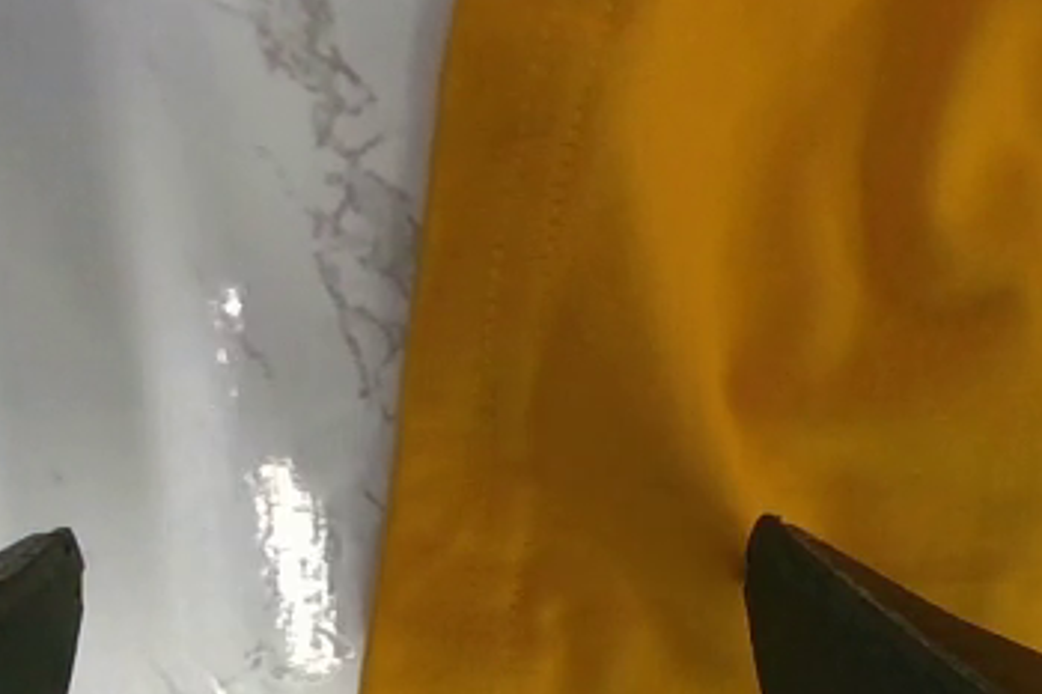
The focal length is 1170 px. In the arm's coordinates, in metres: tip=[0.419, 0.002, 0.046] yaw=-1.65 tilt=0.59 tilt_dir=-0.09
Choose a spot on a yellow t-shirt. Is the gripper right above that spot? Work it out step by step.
Yellow t-shirt: at (897, 162)
Where the gripper would land: (409, 483)
Offset right in the image ≈ 0.066 m
Offset up in the image ≈ 0.047 m
Image right, in the arm's axes = (cos(yaw), sin(yaw)) = (cos(-1.65), sin(-1.65)) = (-0.079, -0.997)
Image up, in the arm's axes = (-sin(yaw), cos(yaw)) = (0.997, -0.079)
Move = offset right · image right + offset up · image up = 0.066 · (-0.079, -0.997) + 0.047 · (0.997, -0.079) = (0.042, -0.070) m
Goal = tip + move = (0.419, 0.002) + (0.042, -0.070) = (0.461, -0.068) m
Length of the move = √(0.042² + (-0.070)²) = 0.082 m
Lined up (within 0.02 m)? 0.082 ≥ 0.02, so no
